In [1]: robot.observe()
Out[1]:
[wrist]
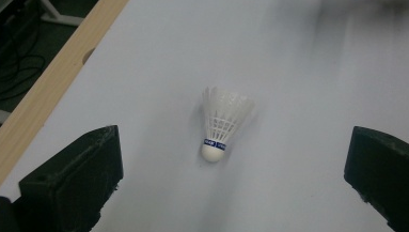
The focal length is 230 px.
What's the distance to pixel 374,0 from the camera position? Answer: 14.2 in.
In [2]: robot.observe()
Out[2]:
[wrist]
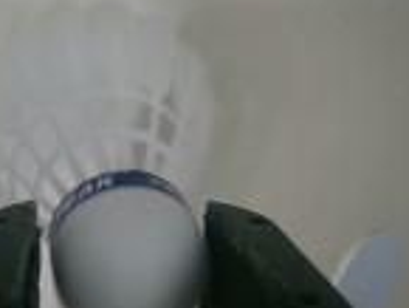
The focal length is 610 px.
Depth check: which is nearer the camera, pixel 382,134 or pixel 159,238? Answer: It looks like pixel 159,238 is nearer.
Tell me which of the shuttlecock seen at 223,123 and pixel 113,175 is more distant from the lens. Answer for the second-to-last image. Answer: The shuttlecock seen at 223,123 sits farther back.
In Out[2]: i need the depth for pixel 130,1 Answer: Maybe 9.1 in.
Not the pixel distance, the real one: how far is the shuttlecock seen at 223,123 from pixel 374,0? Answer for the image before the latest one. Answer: 13.0 in or so.
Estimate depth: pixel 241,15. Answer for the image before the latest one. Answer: It's roughly 15.5 in from the lens.
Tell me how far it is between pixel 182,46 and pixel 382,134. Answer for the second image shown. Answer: Around 3.2 in.
